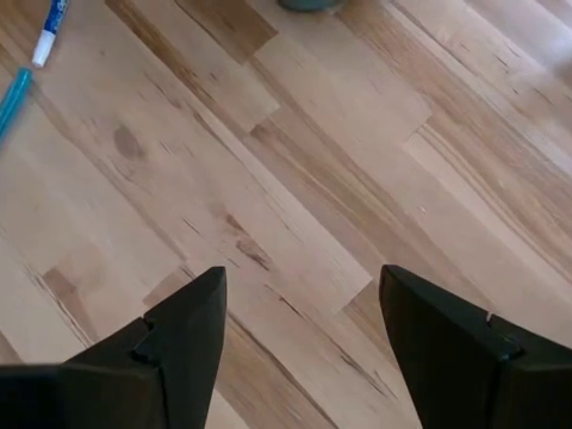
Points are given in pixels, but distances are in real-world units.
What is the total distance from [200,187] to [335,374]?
0.543 feet

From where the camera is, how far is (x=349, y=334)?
0.891 feet

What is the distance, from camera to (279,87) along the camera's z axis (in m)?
0.310

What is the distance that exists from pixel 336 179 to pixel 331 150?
0.91 inches

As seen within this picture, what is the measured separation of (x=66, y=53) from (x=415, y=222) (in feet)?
1.028

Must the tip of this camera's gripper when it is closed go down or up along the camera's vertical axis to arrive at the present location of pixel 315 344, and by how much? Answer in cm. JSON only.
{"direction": "down", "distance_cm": 7.2}

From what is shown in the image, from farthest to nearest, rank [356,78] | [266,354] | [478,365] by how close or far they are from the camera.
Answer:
[356,78] > [266,354] > [478,365]

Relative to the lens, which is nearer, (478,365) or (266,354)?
(478,365)

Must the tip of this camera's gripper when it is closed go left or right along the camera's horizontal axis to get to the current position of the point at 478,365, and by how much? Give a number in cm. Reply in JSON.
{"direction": "right", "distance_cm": 2.5}

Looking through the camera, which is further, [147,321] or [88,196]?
[88,196]

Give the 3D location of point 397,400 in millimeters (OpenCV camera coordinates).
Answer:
(75, 127, 263)

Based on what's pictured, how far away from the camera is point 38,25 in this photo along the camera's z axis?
31.8cm

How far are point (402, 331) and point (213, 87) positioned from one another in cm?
26.7

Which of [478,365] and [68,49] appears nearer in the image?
[478,365]

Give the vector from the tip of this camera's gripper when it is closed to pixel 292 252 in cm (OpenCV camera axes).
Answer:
(-0.2, 0.9, 17.3)

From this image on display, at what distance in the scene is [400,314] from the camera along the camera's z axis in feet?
0.303

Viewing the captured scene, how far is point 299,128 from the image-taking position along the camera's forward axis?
303 millimetres

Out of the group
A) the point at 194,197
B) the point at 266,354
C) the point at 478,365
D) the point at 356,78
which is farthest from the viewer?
the point at 356,78

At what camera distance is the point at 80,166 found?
0.292 m

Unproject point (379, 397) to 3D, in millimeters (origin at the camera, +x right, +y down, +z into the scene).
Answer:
(63, 124, 264)

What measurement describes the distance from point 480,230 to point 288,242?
14.2 centimetres

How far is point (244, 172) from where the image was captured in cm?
29.4

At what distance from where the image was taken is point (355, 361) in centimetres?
26.8

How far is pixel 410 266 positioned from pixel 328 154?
103 millimetres

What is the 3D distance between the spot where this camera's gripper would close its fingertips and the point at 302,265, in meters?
0.172

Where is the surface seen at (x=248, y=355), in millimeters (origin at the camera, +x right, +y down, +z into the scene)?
(-26, 98, 267)

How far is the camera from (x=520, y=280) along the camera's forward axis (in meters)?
0.282
